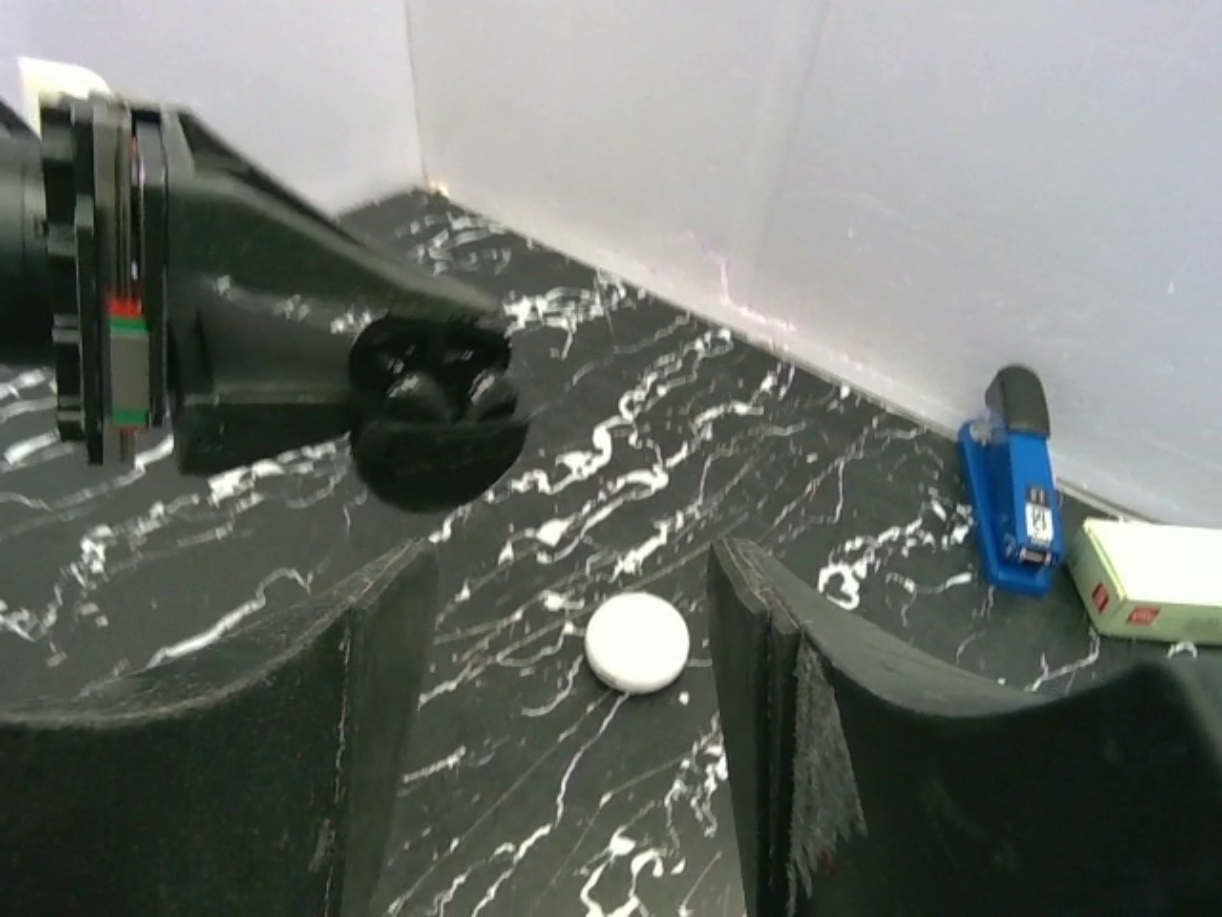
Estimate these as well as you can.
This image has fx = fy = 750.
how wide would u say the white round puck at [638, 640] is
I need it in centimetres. about 4.8 cm
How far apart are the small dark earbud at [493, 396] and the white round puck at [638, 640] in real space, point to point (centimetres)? about 18.5 cm
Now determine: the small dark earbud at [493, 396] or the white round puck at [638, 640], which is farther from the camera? the white round puck
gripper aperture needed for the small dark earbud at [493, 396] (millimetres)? about 13 mm
